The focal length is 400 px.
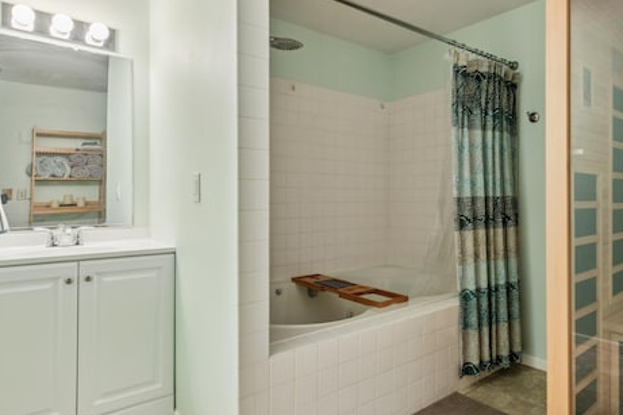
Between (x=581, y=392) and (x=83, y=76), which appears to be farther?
(x=83, y=76)

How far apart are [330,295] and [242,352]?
56.0 inches

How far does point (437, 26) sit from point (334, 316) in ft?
7.73

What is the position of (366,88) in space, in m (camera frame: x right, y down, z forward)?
(0.50, -1.05, 3.53)

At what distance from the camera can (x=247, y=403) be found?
1616mm

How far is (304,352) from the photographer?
1762 millimetres

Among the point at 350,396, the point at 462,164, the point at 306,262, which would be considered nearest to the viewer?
the point at 350,396

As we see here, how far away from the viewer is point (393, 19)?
91.7 inches

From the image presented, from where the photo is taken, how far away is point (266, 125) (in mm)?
1675

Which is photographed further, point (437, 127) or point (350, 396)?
point (437, 127)

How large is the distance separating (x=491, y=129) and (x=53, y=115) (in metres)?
2.59

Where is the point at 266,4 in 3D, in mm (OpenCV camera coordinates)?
(-176, -836, 1695)

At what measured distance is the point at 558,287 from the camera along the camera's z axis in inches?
58.5

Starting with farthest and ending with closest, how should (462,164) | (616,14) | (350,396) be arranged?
(462,164) > (350,396) > (616,14)

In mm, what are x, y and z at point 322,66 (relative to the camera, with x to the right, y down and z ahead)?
(100, -1137, 3278)

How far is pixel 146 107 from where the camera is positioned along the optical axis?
2663 millimetres

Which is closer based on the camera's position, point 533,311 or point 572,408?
point 572,408

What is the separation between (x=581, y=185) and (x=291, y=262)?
6.82 feet

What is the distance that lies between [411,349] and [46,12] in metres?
2.74

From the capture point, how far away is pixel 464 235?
7.73 ft

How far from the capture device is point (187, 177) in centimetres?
209

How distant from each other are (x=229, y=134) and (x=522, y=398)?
2199 mm

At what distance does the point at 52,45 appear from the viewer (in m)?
2.42
